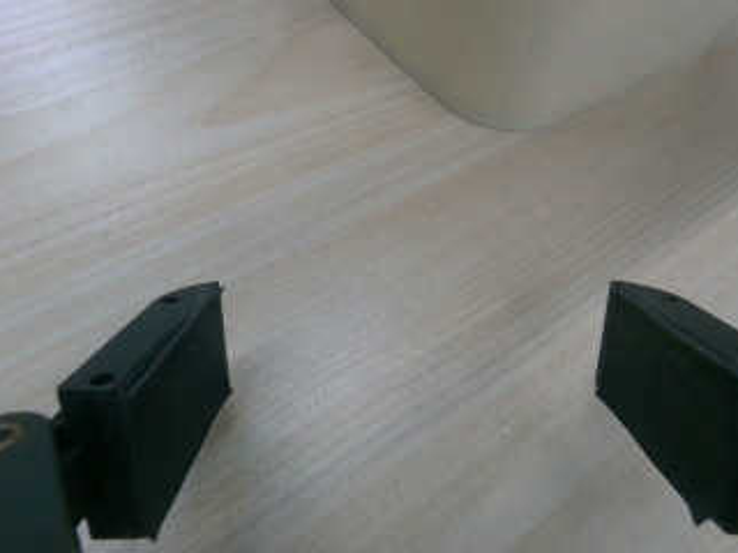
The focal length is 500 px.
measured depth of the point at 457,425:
11.3 cm
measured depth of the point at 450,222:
14.1 cm
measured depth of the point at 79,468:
6.4 cm
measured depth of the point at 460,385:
11.8 cm
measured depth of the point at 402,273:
13.1 cm
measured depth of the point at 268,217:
13.6 cm
